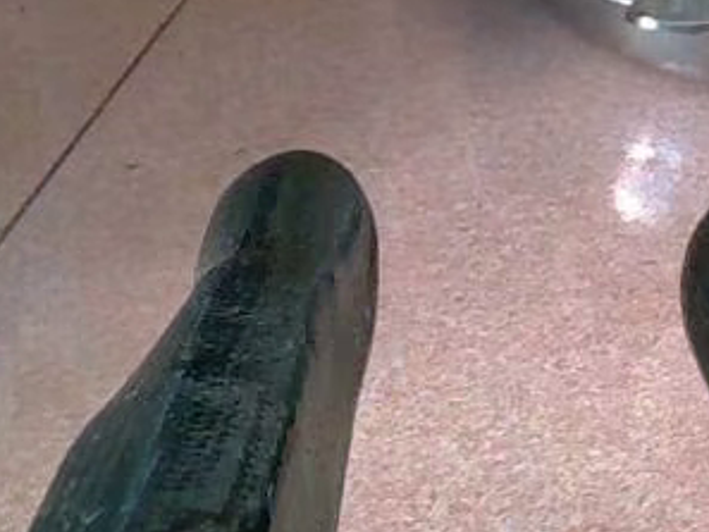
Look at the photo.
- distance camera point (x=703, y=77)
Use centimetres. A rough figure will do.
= 21
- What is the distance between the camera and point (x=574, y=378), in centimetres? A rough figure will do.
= 16
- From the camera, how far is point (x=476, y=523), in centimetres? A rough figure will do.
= 15
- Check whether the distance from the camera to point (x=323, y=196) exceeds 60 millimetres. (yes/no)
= yes
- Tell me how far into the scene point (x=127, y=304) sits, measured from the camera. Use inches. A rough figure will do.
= 7
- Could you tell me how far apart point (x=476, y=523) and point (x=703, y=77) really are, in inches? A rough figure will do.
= 5
